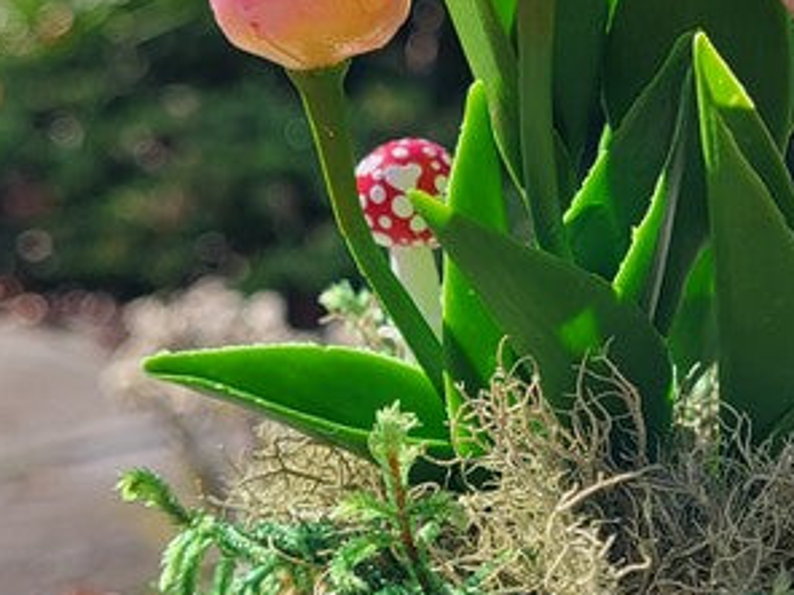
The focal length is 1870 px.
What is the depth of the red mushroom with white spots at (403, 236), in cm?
31.9
